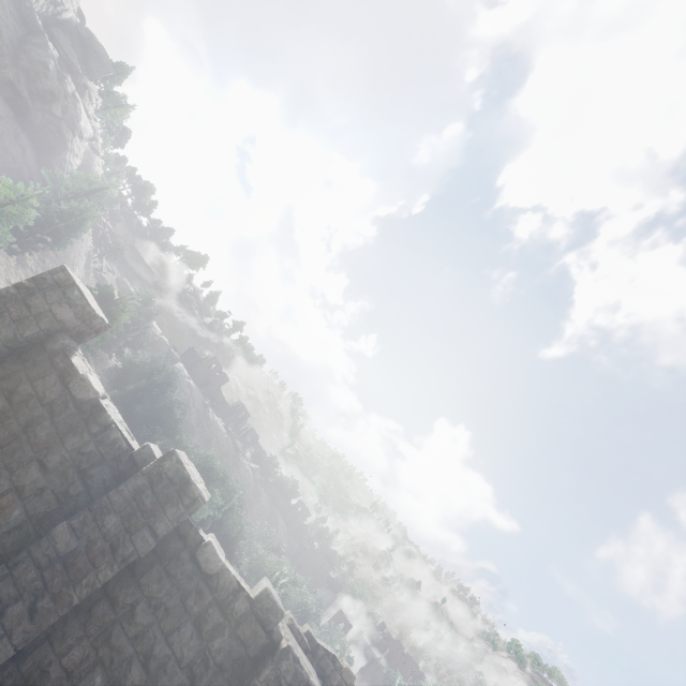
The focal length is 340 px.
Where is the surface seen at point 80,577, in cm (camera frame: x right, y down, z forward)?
(-456, 408, 597)

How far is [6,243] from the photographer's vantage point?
23.3 metres

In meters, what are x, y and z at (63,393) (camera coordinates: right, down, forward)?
(-5.91, 1.08, 7.25)

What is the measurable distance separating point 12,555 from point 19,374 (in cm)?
342

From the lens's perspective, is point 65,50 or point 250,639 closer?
point 250,639

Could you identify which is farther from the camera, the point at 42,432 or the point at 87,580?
the point at 42,432

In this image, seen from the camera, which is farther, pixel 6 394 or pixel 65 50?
pixel 65 50

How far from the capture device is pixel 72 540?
611 cm

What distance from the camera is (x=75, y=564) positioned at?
6.01 meters

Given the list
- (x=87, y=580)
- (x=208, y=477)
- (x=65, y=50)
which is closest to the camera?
(x=87, y=580)

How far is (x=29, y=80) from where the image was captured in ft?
137

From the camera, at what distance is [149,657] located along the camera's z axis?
20.1 feet

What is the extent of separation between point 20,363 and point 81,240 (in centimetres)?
6063

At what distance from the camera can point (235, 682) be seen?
6297mm

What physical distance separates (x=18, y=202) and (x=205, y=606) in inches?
1150

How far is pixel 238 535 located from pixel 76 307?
1895 inches

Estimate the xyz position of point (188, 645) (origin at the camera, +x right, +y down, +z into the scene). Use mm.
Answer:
(-2849, 5569, 6309)

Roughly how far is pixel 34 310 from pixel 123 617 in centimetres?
635

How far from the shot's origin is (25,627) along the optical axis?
5.59 m

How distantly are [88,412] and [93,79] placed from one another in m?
81.4

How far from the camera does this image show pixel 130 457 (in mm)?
7094

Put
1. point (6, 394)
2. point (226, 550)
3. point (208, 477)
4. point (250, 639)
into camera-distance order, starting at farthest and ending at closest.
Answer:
point (226, 550) → point (208, 477) → point (6, 394) → point (250, 639)

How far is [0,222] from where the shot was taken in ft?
75.4
